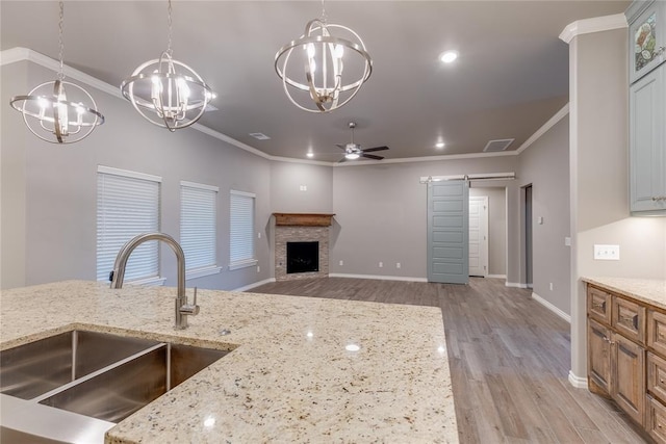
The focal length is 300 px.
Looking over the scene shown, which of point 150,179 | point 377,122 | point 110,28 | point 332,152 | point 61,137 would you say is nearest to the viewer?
point 61,137

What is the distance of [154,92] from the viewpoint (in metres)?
1.58

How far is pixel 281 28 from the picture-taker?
2.48 m

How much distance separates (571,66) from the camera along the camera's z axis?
2.55 m

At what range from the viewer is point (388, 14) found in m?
2.29

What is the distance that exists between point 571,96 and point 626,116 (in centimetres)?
42

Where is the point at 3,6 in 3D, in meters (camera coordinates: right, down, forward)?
(-2.47, -1.61, 2.24)

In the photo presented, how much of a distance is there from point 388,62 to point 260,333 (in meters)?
2.84

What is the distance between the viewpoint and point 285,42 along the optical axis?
2.71 meters

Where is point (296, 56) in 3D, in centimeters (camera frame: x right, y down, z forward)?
(-36, -160, 290)

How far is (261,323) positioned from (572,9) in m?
3.10

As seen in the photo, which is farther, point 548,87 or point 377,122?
point 377,122

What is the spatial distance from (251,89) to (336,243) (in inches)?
184

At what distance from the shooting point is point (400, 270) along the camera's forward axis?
712 cm

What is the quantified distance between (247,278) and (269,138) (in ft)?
9.11

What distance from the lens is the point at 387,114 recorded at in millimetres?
4355

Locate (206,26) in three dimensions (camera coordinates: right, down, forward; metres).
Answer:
(-1.03, -1.60, 2.45)

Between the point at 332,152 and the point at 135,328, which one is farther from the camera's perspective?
the point at 332,152

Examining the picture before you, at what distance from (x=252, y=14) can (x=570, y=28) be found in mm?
2564

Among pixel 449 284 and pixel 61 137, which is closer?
pixel 61 137

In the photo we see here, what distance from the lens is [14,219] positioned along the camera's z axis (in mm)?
2812

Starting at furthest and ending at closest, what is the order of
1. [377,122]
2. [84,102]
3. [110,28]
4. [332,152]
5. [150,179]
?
[332,152] → [377,122] → [150,179] → [84,102] → [110,28]

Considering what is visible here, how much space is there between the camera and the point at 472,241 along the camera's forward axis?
766 cm
